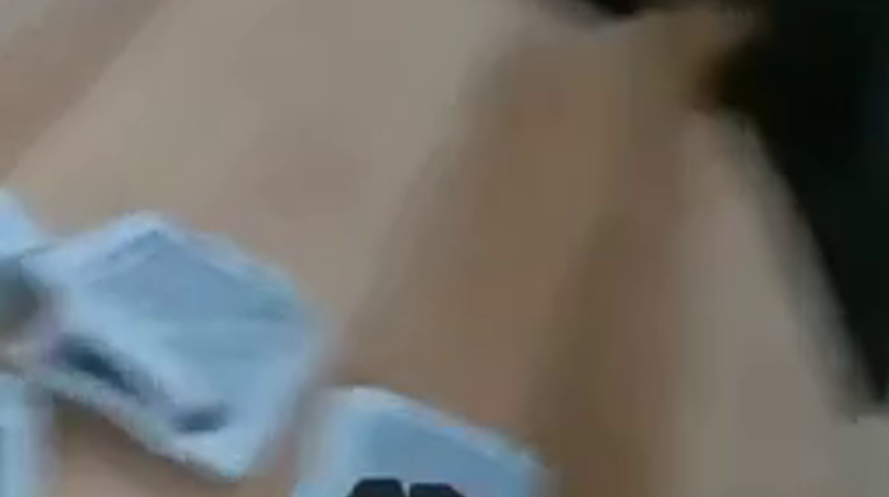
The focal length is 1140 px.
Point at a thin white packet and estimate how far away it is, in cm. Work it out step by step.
Position in the image: (176, 344)
Edges: (32, 259), (296, 403)
Size in the image = √((296 - 32)² + (403 - 259)²) = 301 px
Physical size ≈ 6.2 cm
Depth = focal length × physical size / size in the image = 1140 × 6.2 / 301 = 23.5 cm
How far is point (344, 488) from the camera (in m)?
0.224
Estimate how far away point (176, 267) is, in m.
0.249
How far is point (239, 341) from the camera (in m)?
0.240
